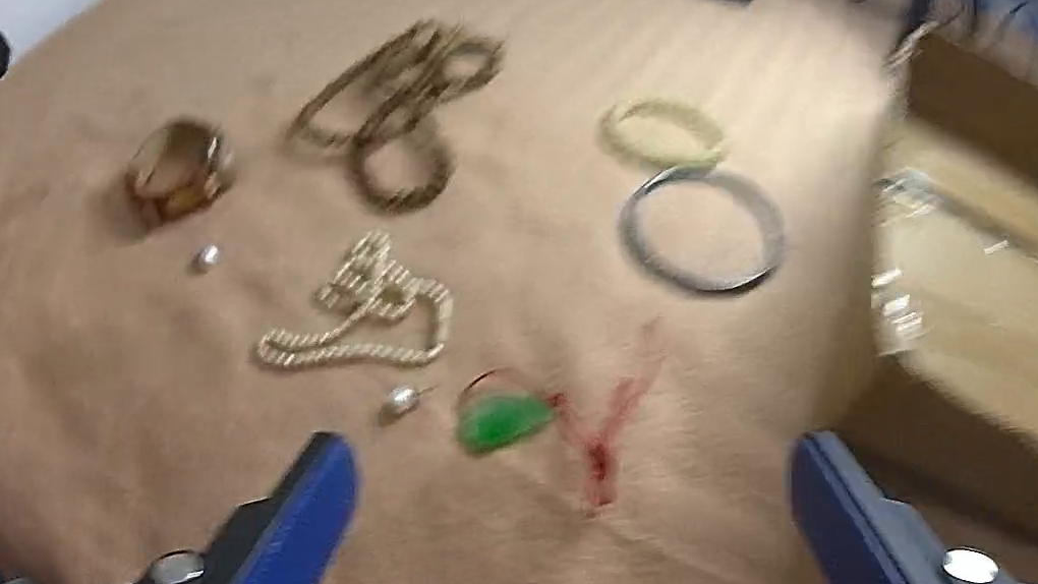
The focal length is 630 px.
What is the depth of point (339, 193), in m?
0.274
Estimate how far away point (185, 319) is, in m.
0.225
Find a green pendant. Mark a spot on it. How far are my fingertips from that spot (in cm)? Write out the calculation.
Where the fingertips would meet: pixel (579, 441), depth ≈ 12.9 cm
Green pendant: pixel (498, 420), depth ≈ 21.2 cm
Forward = object depth − fingertip depth = 21.2 − 12.9 = 8.3 cm
Right of the fingertips ≈ -2.7 cm
Down from the fingertips ≈ 1.6 cm
Distance = √(forward² + right² + down²) = √(8.3² + (-2.7)² + 1.6²) = 8.9 cm
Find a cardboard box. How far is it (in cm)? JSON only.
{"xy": [1035, 370], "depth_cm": 23.1}
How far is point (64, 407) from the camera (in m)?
0.191
